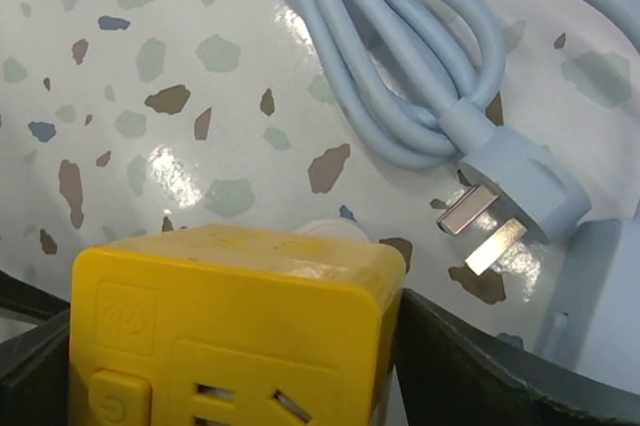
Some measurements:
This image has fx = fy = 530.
Prompt: If the right half of the photo were blacked out, could you still see the plug near (514, 209)?
Response: no

Prompt: If your eyes travel up the frame, which of the yellow socket cube near (224, 405) or the plug near (514, 209) is the final one they meet?
Response: the plug

Prompt: Would the yellow socket cube near (224, 405) need a longer hook than the plug near (514, 209) to pull it in to the camera?
Response: no

Prompt: From the camera's view, which side of the gripper is the plug near (514, 209) on, right or left?
Response: right

Prompt: To stretch a string straight from the camera to one object, which needs the longer string, the plug near (514, 209) or the yellow socket cube near (224, 405)?
Response: the plug

